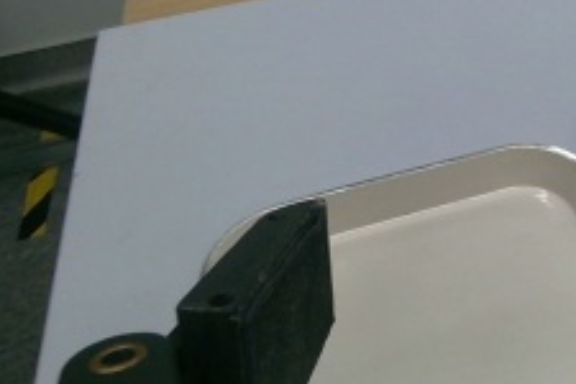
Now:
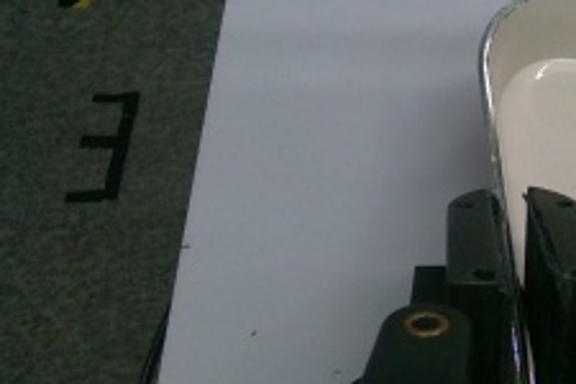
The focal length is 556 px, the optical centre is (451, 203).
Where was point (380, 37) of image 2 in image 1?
[166, 253]
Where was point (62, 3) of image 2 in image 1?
[21, 237]
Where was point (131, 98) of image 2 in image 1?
hidden
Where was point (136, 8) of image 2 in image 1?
hidden
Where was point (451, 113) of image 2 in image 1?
hidden
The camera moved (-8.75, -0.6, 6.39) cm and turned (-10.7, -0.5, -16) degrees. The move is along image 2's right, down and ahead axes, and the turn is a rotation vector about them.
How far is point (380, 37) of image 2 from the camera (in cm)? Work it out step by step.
Same point in image 1: (166, 253)
Lens distortion: small
With the camera's turn undone = (166, 253) rotated by (10.7, 0.5, 16) degrees = (180, 69)
Parallax in x = 180 - 380 = -200 px
Pixels from centre = 180 - 451 = -271 px
Depth = (focal length * move right - pixels from centre * move ahead) / parallax = (556 * (-8.75) - (-271) * 6.39) / (-200) = (-4865 - (-1731.69)) / (-200) = -3133.31 / (-200) = 15.7 cm
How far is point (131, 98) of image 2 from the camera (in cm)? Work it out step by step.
Same point in image 1: hidden, so can't triangulate
Depth: about 86.8 cm
